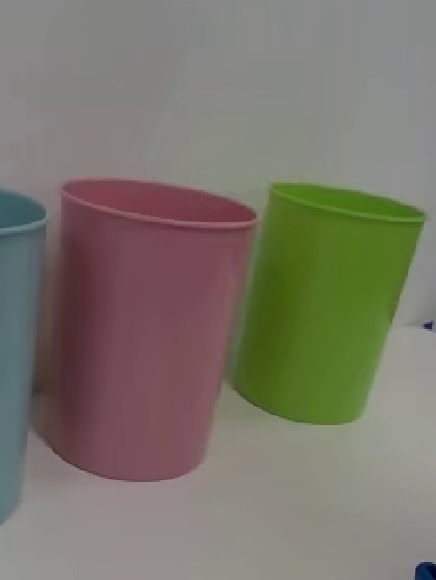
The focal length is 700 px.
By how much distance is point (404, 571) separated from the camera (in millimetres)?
522

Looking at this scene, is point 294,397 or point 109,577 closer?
point 109,577

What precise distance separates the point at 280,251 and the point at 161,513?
0.988 ft

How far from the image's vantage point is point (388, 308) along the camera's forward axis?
2.412 ft

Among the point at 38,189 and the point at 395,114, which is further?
the point at 395,114

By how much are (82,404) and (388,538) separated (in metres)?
0.274

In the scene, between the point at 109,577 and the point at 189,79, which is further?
the point at 189,79

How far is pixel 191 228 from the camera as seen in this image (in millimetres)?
518

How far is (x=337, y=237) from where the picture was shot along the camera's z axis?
0.686 m

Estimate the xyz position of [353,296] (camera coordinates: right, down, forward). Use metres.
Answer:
(0.131, 0.008, 0.704)

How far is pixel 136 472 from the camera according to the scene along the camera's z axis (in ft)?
1.887

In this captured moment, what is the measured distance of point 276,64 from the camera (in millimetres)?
754

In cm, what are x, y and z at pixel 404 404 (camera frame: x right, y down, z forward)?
(22.0, 13.7, 83.6)

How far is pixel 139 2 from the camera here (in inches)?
24.91

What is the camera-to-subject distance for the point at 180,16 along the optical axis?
66.3 cm

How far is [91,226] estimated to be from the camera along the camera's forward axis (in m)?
0.523

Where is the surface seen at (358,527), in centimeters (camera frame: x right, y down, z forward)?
(11.7, 19.7, 56.8)

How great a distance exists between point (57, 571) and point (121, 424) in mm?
140

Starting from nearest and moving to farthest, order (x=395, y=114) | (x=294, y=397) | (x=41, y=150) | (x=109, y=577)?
(x=109, y=577) → (x=41, y=150) → (x=294, y=397) → (x=395, y=114)

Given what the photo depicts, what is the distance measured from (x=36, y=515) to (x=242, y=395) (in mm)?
322

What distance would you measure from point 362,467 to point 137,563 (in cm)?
27.8

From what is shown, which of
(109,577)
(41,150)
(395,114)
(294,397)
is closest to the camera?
(109,577)

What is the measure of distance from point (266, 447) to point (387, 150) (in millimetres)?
434
